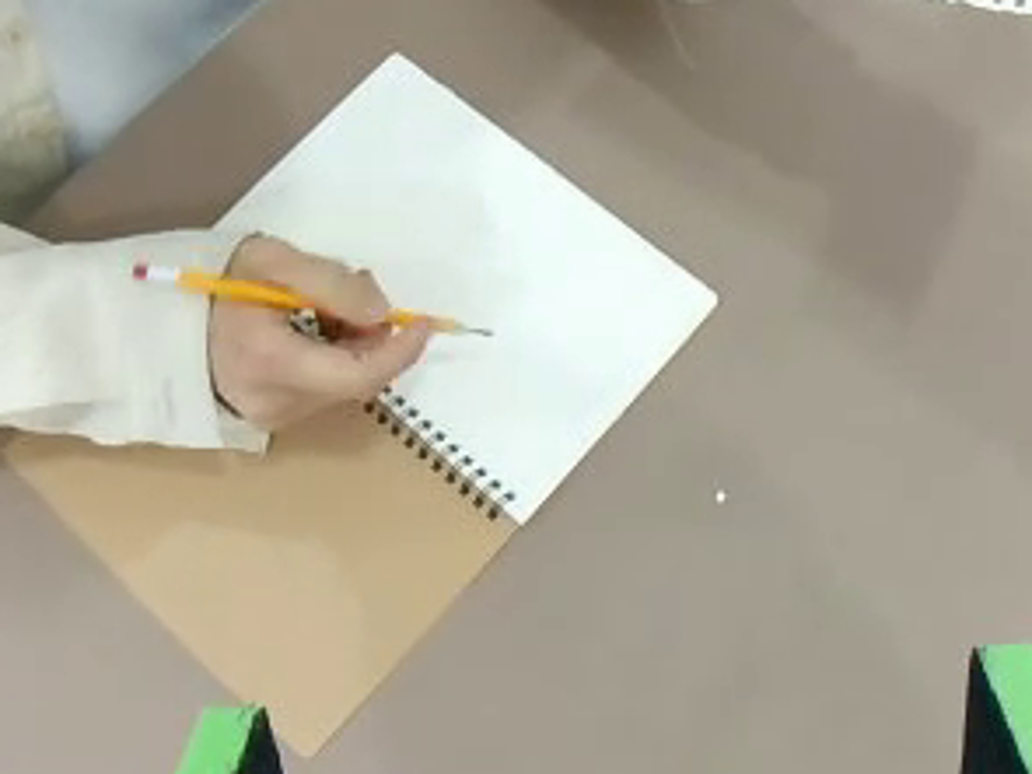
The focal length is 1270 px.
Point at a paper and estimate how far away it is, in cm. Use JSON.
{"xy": [407, 187], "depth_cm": 60.9}
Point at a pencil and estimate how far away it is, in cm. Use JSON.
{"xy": [197, 281], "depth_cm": 51.9}
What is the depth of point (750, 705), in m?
0.526
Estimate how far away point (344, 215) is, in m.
0.605
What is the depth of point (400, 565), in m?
0.551
